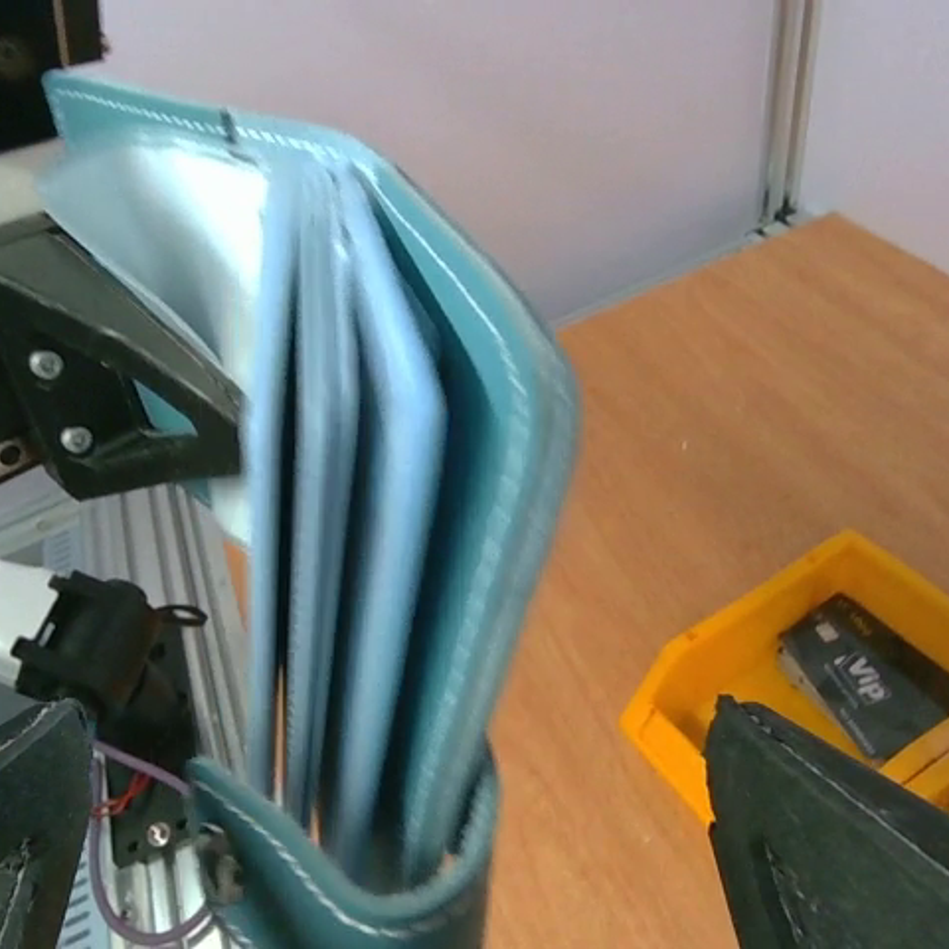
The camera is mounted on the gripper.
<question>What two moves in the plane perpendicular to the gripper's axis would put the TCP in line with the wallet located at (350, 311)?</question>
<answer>left 0.5 centimetres, up 5.0 centimetres</answer>
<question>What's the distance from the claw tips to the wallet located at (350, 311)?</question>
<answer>5.2 centimetres</answer>
